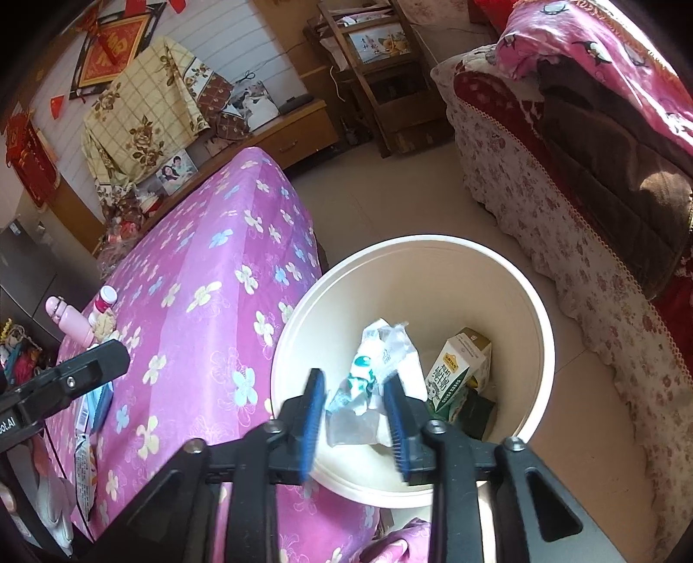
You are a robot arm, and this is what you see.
Prompt: So is the milk carton at [455, 373] further from the camera than 76 cm, would you say? Reply YES or NO.
Response: NO

Prompt: is the crumpled plastic wrapper at [375, 386] nearer to camera compared to the cream bucket at [539, 347]
Reply YES or NO.
Response: YES

Prompt: The surface at [448, 270] is how far from the camera? In cm, please. Just the number.
Response: 28.2

Prompt: From the crumpled plastic wrapper at [375, 386], how far is the surface at [218, 213]? In cm, please. Just the number.
Response: 38.5

Prompt: what is distance of the surface at [522, 153] to the camera
In cm, please. Just the number.
Response: 35.2

